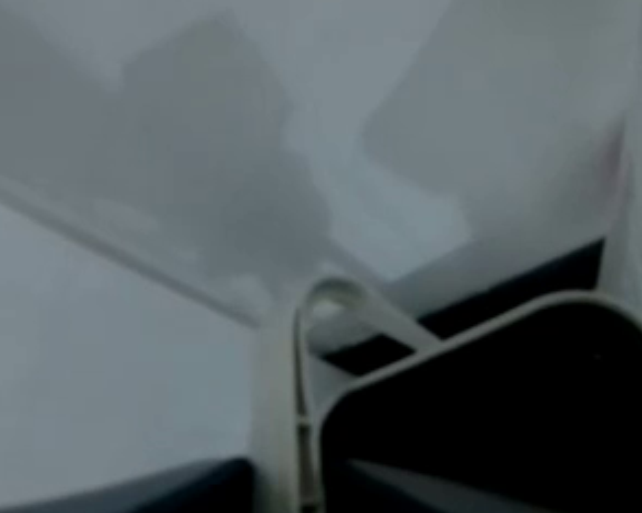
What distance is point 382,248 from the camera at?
Point 382,248 is at a depth of 275 millimetres.
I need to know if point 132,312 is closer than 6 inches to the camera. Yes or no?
No
